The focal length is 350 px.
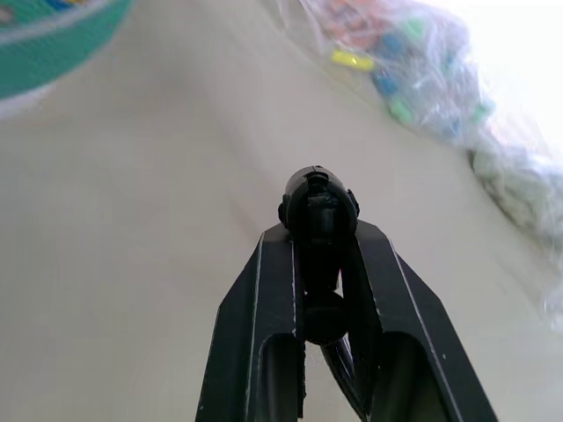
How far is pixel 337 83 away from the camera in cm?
36.2

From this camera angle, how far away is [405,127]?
0.393 meters

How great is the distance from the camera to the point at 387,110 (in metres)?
0.391

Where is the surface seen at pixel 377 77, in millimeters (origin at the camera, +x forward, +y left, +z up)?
(391, -107, 148)

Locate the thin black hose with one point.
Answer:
[344,369]

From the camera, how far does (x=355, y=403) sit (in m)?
0.078

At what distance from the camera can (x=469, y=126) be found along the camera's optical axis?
1.386ft

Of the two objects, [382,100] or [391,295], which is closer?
[391,295]

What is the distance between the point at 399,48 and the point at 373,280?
433 mm

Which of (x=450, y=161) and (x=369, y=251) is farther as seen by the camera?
(x=450, y=161)

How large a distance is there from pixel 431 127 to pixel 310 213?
1.199 feet

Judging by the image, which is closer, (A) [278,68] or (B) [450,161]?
(A) [278,68]

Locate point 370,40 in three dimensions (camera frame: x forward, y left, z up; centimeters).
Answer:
(41.1, -10.4, 20.2)

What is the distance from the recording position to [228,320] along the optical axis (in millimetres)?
63

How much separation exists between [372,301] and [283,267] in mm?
19

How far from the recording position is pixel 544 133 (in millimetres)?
567

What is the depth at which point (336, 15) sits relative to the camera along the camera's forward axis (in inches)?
15.59

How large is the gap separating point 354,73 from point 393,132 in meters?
0.078
